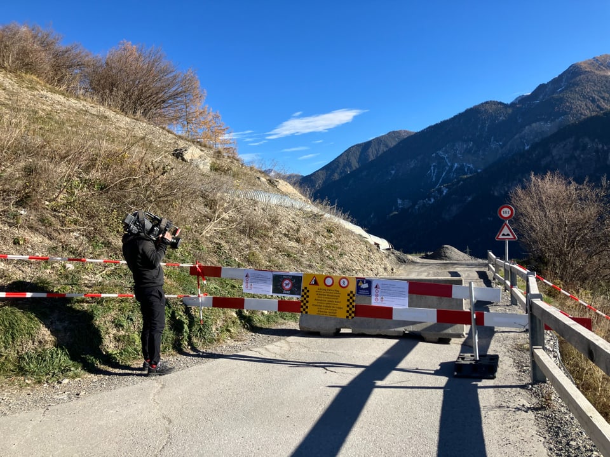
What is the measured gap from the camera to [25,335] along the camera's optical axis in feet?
17.2

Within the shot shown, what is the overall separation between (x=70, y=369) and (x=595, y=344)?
5372mm

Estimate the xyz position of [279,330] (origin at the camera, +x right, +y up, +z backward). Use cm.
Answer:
(-48, -191, -831)

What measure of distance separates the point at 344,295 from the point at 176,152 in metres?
13.4

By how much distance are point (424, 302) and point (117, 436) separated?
5.59m

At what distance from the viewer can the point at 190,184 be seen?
12492 mm

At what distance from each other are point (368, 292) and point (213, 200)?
7834 millimetres

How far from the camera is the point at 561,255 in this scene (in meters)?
22.4

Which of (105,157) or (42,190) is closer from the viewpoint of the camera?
(42,190)

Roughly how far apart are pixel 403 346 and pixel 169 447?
14.4 ft

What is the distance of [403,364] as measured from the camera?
6055 mm

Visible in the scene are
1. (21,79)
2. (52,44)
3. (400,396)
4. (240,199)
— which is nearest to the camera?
(400,396)

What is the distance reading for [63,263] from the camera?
693 centimetres

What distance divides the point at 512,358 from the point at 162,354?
499 cm

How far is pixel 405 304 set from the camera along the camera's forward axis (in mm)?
6539

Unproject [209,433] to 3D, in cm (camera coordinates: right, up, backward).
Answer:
(-84, -179, -387)

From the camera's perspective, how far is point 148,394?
4758mm

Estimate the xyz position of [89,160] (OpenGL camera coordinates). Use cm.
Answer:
(-471, 149, -966)

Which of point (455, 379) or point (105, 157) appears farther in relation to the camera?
point (105, 157)

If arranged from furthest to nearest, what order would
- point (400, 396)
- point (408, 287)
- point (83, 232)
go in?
point (83, 232) → point (408, 287) → point (400, 396)

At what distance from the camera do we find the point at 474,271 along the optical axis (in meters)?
22.7

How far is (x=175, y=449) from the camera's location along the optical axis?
356cm

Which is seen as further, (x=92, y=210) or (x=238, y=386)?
(x=92, y=210)
